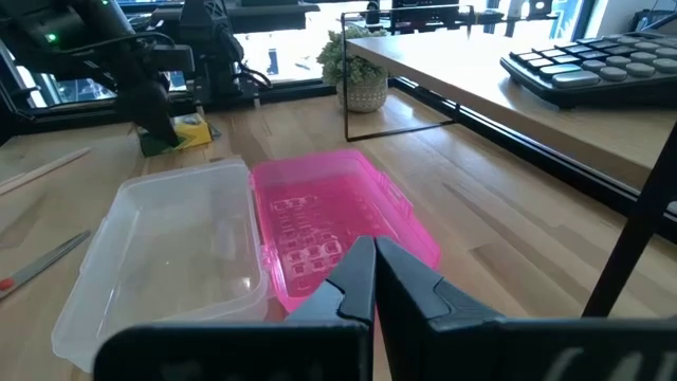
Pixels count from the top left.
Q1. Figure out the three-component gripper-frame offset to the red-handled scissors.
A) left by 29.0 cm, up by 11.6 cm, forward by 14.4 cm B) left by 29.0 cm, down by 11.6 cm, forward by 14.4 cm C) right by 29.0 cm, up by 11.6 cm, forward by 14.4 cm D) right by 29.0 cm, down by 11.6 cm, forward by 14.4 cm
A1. B)

